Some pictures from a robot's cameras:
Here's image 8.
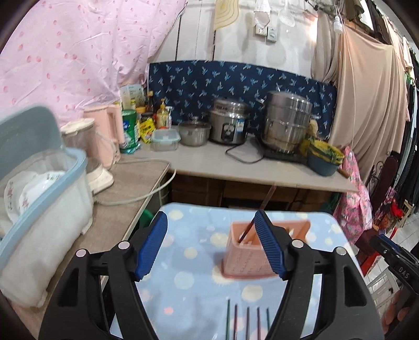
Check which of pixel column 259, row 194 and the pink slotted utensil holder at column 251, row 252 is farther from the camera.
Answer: pixel column 259, row 194
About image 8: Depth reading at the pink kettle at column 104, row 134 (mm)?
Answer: about 507 millimeters
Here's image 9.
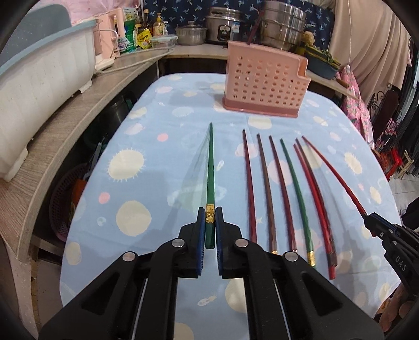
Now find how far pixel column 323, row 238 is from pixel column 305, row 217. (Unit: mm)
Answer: about 45 millimeters
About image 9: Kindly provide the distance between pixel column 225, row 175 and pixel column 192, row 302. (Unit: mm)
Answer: about 171 millimeters
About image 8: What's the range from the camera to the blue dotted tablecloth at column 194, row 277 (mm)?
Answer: about 314 millimeters
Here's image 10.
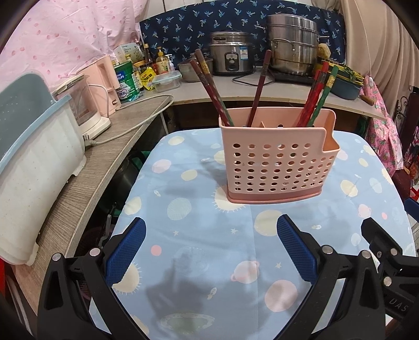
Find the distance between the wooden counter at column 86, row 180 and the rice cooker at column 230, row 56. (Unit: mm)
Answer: about 804 millimeters
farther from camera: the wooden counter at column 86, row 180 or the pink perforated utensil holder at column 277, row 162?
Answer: the wooden counter
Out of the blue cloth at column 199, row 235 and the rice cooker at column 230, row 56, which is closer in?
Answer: the blue cloth
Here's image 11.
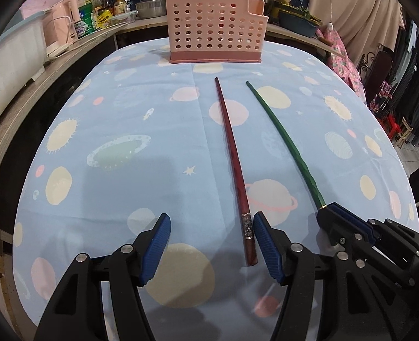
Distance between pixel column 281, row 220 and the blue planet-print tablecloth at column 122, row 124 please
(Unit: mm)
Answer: about 196 millimeters
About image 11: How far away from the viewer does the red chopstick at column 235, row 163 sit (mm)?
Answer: about 151 millimeters
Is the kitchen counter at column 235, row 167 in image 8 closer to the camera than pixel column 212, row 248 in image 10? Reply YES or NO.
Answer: NO
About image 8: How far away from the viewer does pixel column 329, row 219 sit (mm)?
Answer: about 496 millimeters
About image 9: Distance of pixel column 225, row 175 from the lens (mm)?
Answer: about 226 millimeters
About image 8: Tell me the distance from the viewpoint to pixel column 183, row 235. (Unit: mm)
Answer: about 425 millimeters
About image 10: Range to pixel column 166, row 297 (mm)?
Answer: about 173 millimeters
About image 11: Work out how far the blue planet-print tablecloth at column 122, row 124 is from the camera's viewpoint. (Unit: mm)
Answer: about 177 millimeters
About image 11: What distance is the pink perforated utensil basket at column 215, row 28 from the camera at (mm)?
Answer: about 216 millimeters
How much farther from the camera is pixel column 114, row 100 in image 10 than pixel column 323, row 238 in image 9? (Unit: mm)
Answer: 373 millimeters
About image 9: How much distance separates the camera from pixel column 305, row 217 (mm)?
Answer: about 185 millimeters
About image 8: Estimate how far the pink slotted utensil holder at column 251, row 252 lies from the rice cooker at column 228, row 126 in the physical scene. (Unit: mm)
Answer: about 724 millimeters
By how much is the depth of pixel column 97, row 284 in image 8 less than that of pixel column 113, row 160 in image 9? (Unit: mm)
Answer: 178 millimeters
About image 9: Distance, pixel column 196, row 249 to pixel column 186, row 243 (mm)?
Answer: about 6 millimeters
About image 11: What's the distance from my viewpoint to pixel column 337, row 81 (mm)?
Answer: about 298 millimeters
